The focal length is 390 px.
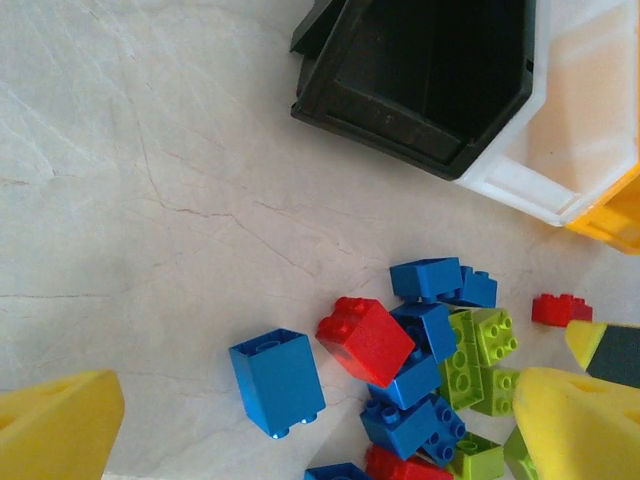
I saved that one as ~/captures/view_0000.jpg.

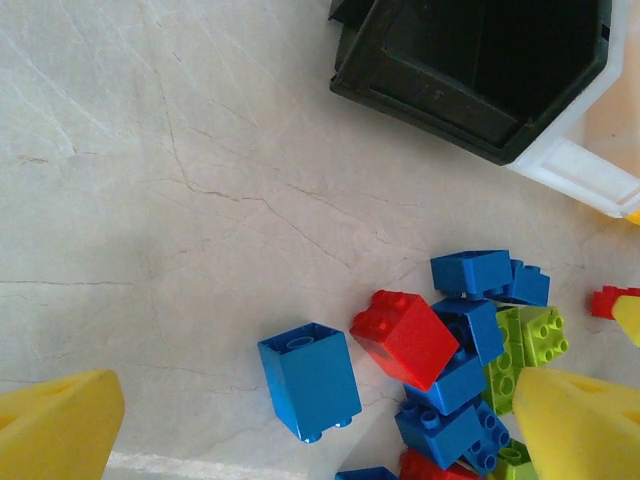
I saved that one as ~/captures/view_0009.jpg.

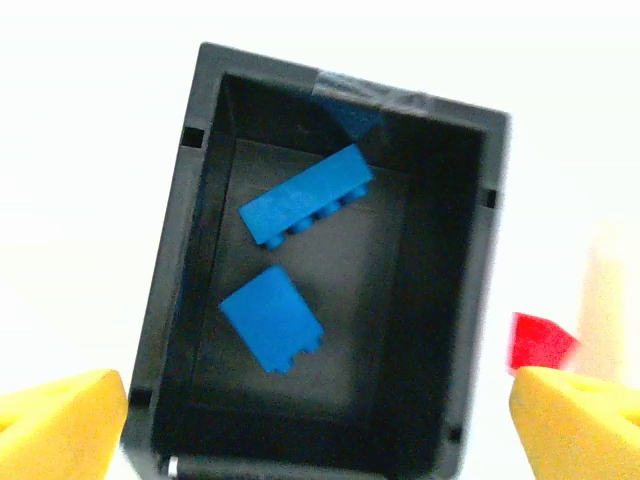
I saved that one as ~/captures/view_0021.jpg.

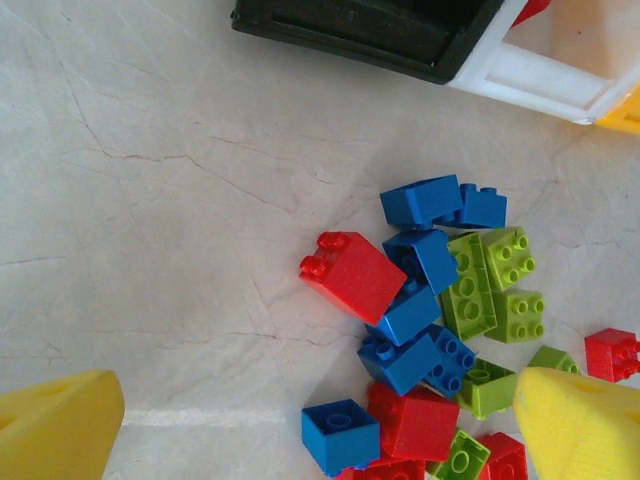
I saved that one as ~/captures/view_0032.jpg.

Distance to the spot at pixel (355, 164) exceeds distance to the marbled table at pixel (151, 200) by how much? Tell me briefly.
By about 4.1 centimetres.

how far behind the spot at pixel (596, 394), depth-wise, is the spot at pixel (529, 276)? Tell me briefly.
20.6 centimetres farther.

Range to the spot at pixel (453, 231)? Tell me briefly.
That's 25.1 centimetres.

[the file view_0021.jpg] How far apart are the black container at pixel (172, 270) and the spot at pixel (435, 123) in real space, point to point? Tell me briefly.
11.1 centimetres or so.

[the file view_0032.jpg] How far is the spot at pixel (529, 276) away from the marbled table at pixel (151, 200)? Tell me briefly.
~25.5 centimetres

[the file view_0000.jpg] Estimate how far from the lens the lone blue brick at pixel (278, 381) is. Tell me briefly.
It's roughly 18.2 centimetres from the lens.

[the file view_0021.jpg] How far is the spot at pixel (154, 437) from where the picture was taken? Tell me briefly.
It's about 13.3 centimetres away.

